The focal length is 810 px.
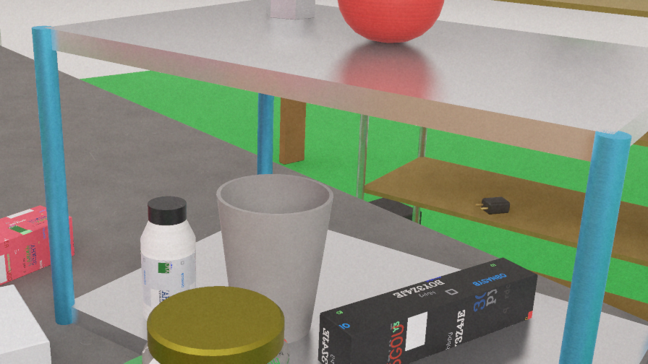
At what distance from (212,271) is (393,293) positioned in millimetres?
195

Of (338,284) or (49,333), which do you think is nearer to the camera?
(49,333)

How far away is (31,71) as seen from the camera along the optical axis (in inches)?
61.07

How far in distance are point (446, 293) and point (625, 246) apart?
3.150ft

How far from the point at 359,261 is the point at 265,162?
162 mm

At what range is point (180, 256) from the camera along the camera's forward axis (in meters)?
0.63

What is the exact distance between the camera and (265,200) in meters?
0.66

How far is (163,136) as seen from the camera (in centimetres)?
118.8

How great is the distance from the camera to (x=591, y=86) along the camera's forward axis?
48.5 centimetres

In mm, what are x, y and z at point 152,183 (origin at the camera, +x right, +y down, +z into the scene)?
(-211, 1, 1003)

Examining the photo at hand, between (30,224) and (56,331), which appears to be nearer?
(56,331)

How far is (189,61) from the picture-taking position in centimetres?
52.7

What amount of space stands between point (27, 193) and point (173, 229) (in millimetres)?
399

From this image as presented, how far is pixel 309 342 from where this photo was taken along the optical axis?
0.64 m

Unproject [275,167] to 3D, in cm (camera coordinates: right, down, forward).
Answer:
(-6.4, -2.0, 107.9)

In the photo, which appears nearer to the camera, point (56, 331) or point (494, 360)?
point (494, 360)

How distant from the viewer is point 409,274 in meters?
0.76
